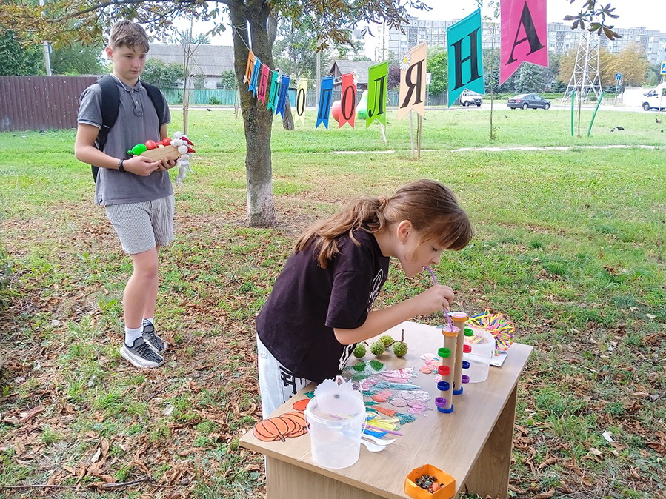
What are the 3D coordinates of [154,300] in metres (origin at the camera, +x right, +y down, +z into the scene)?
(-1.06, 0.31, 3.25)

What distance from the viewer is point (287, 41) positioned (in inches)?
1286

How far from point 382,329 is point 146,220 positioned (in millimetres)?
1779

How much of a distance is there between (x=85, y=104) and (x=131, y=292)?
3.29 feet

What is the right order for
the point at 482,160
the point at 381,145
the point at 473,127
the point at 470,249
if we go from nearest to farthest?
the point at 470,249 → the point at 482,160 → the point at 381,145 → the point at 473,127

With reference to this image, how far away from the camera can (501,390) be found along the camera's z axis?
1.72m

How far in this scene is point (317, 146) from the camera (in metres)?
12.9

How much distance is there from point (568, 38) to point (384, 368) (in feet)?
171

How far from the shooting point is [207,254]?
4.93 meters

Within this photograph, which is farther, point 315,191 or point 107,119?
point 315,191

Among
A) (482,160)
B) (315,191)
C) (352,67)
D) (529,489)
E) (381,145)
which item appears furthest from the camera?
(352,67)

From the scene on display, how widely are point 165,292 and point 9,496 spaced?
2.10 m

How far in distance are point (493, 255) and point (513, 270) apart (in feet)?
1.27

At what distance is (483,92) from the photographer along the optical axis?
3354mm

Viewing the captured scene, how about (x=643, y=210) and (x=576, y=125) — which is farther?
(x=576, y=125)

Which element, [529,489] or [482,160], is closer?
[529,489]

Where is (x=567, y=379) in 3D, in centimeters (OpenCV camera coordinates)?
(131, 72, 305)

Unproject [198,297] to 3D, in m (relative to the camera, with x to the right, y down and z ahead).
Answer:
(-1.00, 0.36, 4.07)

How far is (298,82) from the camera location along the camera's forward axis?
20.5ft

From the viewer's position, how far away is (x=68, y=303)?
3938 millimetres

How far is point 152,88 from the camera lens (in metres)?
2.95

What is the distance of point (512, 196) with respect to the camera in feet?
24.4

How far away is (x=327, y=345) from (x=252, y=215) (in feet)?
13.8
